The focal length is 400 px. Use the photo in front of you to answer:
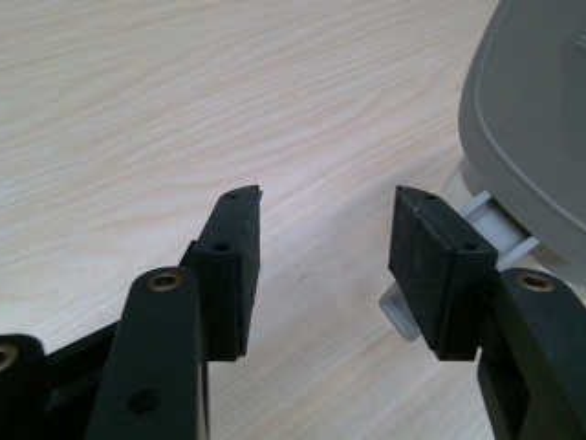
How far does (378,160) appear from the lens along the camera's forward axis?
253 millimetres

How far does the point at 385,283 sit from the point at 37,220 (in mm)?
181

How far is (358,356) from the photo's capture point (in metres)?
0.184

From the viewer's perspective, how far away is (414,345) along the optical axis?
0.190 meters

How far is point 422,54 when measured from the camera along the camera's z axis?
324 millimetres

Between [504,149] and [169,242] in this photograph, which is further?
[169,242]

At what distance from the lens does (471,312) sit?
0.272 feet

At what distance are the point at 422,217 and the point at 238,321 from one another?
50mm

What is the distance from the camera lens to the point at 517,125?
4.17 inches

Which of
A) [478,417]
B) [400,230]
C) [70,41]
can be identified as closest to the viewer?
[400,230]

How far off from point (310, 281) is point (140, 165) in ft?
0.388

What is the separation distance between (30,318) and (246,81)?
0.193 metres

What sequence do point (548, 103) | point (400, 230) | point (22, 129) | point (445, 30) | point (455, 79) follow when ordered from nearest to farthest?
1. point (548, 103)
2. point (400, 230)
3. point (22, 129)
4. point (455, 79)
5. point (445, 30)

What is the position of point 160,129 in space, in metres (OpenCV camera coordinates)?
(-0.082, -0.056, 0.247)

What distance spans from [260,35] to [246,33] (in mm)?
11

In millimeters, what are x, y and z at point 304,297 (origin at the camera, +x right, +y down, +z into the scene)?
(6, 39, 197)

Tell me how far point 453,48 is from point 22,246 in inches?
13.43

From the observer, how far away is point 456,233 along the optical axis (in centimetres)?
8.7

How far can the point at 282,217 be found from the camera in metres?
0.222

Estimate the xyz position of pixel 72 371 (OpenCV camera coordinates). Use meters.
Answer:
(-0.037, 0.026, 0.067)

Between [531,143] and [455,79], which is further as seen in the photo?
[455,79]

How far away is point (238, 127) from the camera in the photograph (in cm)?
25.5

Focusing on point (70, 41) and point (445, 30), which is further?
point (445, 30)
